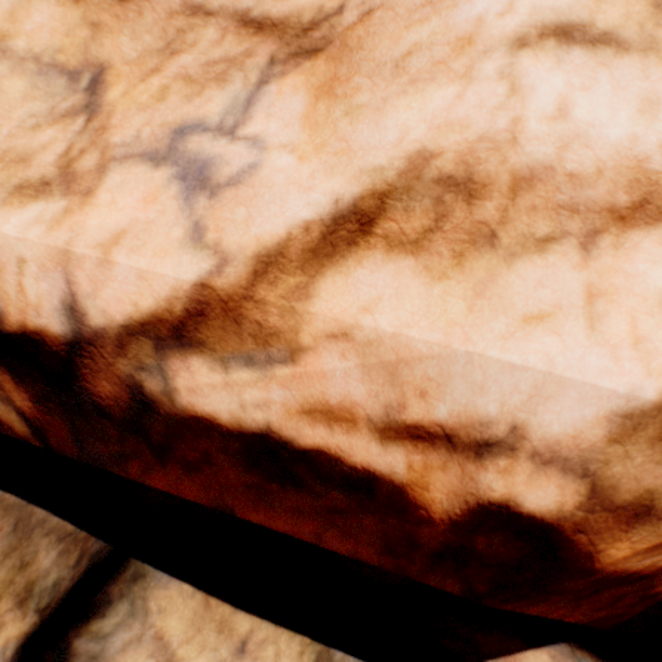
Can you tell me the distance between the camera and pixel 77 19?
2.81m

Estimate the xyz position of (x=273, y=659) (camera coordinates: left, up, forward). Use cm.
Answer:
(50, -294, 440)

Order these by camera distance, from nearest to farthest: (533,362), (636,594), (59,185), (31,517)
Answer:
(533,362) → (59,185) → (636,594) → (31,517)

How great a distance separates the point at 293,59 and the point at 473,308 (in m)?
1.80

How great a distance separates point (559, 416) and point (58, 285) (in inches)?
95.2

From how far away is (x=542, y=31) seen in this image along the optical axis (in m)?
2.08

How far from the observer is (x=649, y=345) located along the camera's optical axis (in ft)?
6.11

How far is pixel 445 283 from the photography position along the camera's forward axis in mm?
1927

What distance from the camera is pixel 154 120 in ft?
8.48

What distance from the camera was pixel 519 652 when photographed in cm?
360

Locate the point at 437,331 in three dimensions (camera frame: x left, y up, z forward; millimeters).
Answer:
(-425, 3, 1851)

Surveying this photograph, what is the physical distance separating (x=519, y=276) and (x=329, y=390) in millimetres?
936

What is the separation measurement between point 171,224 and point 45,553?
3.54 meters

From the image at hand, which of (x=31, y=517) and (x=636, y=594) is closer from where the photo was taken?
(x=636, y=594)

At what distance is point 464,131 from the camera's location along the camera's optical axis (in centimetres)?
209

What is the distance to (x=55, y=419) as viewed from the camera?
111 inches

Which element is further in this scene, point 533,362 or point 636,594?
point 636,594

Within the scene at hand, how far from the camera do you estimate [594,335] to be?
185 centimetres

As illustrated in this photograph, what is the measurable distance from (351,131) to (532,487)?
189 cm

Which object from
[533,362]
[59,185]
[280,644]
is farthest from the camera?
[280,644]

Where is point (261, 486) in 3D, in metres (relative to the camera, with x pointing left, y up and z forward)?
(0.36, -0.82, 2.55)

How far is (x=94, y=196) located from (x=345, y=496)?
1.96m
